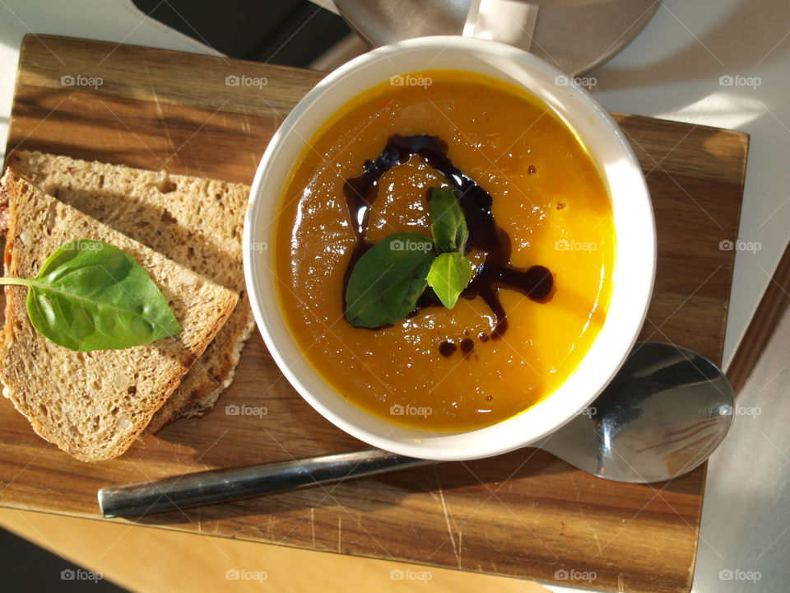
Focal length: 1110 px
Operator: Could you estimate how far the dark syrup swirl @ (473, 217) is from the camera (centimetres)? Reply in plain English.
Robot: The z-distance from the camera to the dark syrup swirl @ (473, 217) is 31.8cm.
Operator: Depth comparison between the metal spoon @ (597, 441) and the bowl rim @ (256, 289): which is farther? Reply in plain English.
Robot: Measured from the camera, the farther of the metal spoon @ (597, 441) and the bowl rim @ (256, 289) is the metal spoon.
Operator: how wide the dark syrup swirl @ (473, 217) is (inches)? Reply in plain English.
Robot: The real width of the dark syrup swirl @ (473, 217) is roughly 2.6in.
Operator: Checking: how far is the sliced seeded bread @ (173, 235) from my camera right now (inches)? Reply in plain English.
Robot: Relative to the camera, the sliced seeded bread @ (173, 235) sits at a depth of 14.5in.
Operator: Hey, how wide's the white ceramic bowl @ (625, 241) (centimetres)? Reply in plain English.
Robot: Measured across, the white ceramic bowl @ (625, 241) comes to 11.8cm.
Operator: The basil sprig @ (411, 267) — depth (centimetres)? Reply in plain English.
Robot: In this image, the depth of the basil sprig @ (411, 267) is roughly 31.2cm.
